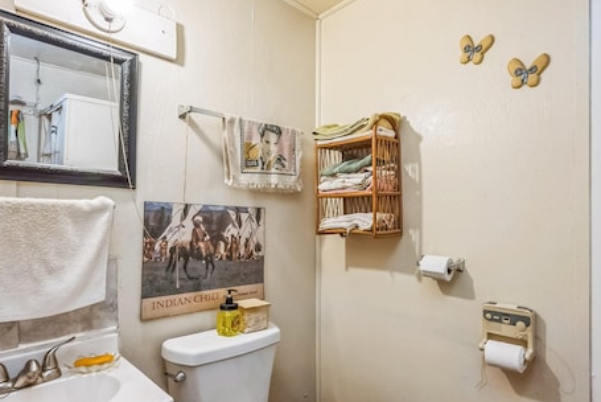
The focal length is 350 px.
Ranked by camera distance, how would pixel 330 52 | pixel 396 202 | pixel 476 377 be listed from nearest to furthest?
pixel 476 377, pixel 396 202, pixel 330 52

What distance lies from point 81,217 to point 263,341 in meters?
0.72

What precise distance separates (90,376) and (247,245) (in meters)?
0.69

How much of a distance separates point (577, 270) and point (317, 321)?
1.13m

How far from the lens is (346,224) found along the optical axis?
4.59ft

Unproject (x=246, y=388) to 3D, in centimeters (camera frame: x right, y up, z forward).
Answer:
(-19, -68, 122)

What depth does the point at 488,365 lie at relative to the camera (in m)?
1.11

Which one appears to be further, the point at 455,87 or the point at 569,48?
the point at 455,87

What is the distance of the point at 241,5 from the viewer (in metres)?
1.56

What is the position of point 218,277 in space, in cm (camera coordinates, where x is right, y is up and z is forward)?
(-33, -31, 140)

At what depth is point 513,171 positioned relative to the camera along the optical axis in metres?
1.11

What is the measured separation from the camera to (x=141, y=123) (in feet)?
4.17

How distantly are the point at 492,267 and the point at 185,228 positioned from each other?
1.11 meters

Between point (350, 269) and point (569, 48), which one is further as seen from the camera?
point (350, 269)

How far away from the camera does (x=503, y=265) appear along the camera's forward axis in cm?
111

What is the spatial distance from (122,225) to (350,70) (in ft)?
3.84

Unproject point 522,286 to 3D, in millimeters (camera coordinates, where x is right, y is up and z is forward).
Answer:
(722, -278, 1058)

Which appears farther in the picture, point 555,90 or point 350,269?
point 350,269

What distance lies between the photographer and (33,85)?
1085mm

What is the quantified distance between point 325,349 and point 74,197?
1.24m

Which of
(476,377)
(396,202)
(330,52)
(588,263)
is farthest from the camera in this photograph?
(330,52)

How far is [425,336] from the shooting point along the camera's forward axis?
1.29m

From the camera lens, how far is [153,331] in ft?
4.05
